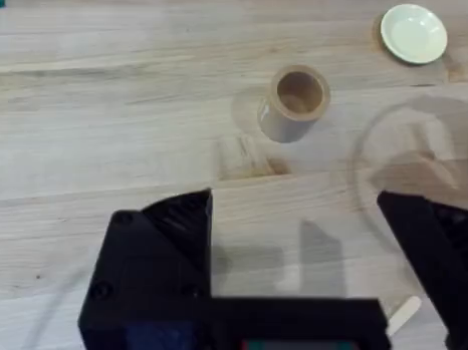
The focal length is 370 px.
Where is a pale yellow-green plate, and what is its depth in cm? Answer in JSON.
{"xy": [415, 33], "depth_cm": 43.3}
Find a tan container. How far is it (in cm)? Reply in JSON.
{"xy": [298, 99], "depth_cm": 37.4}
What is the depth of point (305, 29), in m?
0.43
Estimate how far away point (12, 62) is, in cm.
38.7
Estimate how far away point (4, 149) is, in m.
0.36
